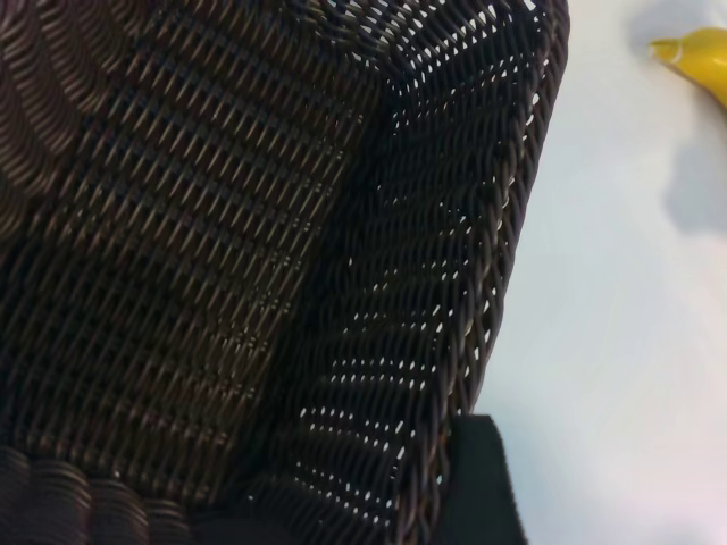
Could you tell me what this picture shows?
A close view into a dark brown woven basket on a white surface, with part of a shiny yellow object off to the right.

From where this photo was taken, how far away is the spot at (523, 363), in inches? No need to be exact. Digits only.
12

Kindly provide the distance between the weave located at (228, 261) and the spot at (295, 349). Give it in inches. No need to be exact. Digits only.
2

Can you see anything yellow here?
Yes, near the top right.

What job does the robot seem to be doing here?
It may be moving things into or out of a basket, though nothing is clearly being held.

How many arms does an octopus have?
An octopus has eight arms.

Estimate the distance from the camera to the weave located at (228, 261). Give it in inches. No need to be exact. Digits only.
10

